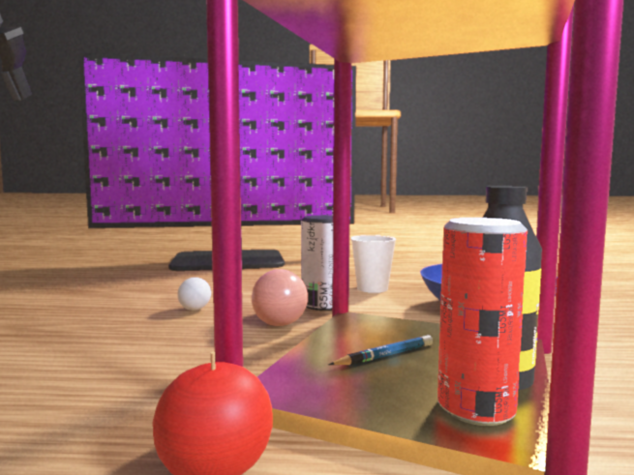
The spot at pixel [483, 355] — depth in mm? A rough figure will do.
Answer:
296mm.
Depth of the ball at [279, 297] from the viewer in mm? A rough figure will do.
Answer:
514mm.
Compute the norm of the vector from the spot at pixel [483, 355] to the monitor at [171, 146]. (in mm) A rough figure will do.
Answer:
752mm.
Tell me how far into the scene the cup at [373, 262] sits, measured from the camera. (in mm) A rough figure will do.
Answer:
687mm.
From the camera's viewpoint, is the monitor at [171, 146] closer in than the spot at pixel [370, 221]? Yes or no?
Answer:
Yes.
How far does the pencil at [383, 350] lie from the point of view of this shot in mm? A rough figure will do.
Answer:
416mm.
Straight-line distance, the cup at [373, 262] to the spot at pixel [325, 393] in mm? A rough figure will do.
Answer:
354mm.
